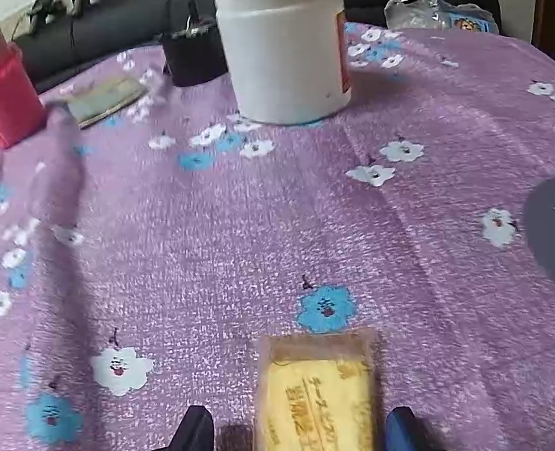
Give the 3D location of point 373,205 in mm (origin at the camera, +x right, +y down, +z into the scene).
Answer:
(46, -11, 189)

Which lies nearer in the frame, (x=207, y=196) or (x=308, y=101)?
(x=207, y=196)

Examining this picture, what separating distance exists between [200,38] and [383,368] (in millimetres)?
342

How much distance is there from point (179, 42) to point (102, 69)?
200mm

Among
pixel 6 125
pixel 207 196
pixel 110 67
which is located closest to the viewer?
pixel 207 196

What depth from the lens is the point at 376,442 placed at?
0.10 m

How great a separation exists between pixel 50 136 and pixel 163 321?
0.898 ft

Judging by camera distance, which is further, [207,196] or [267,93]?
[267,93]

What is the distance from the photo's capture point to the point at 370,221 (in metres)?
0.18

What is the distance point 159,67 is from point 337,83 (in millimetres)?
263

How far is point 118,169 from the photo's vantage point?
262 mm

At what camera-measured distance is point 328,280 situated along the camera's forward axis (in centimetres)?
15.9

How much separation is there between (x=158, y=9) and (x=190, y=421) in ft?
4.43

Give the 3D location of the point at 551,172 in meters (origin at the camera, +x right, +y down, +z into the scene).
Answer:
(0.158, -0.040, 0.192)

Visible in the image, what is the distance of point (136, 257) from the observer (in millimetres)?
188

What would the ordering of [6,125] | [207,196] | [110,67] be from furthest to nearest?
[110,67]
[6,125]
[207,196]

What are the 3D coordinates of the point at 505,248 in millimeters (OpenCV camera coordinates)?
(102, 6, 157)

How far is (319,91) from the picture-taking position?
25.3 centimetres

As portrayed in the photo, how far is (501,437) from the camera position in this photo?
99 mm

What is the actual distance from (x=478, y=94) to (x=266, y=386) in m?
0.27

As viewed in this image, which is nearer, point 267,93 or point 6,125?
point 267,93

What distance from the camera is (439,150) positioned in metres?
0.22

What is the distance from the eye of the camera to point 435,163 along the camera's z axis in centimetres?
20.9
